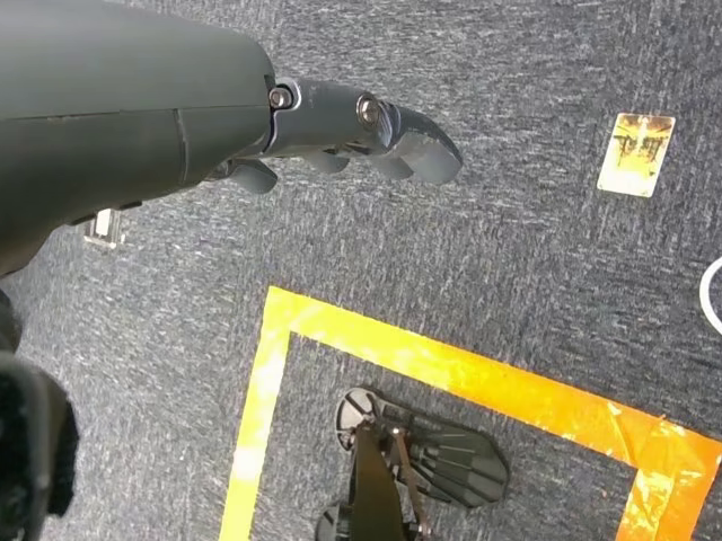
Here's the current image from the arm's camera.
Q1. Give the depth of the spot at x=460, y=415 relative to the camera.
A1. 22.9 inches

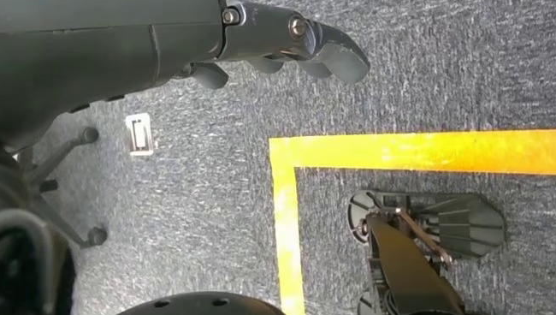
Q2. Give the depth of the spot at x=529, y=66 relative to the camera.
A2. 18.2 inches

